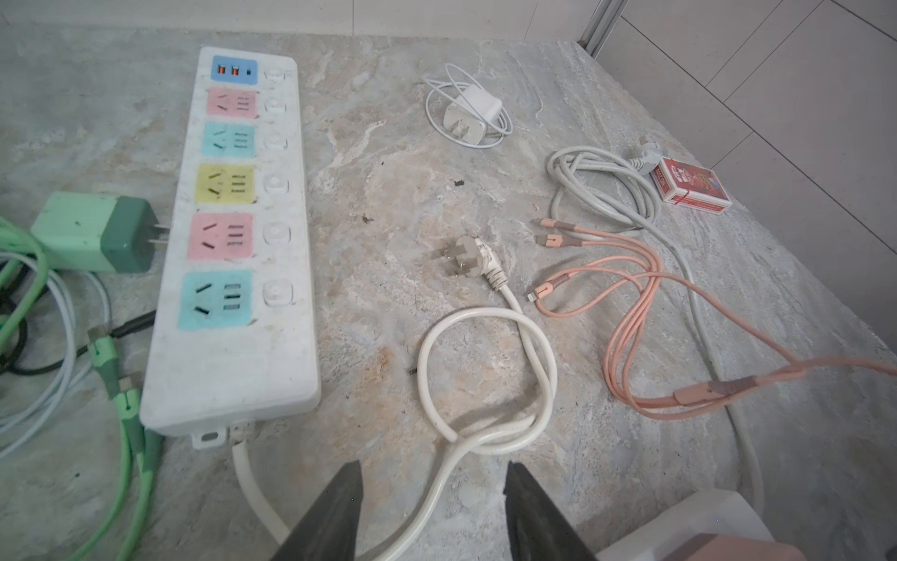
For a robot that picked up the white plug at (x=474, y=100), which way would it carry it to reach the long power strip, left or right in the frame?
Left
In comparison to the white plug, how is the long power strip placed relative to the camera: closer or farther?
Closer
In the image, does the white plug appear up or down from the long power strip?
Up
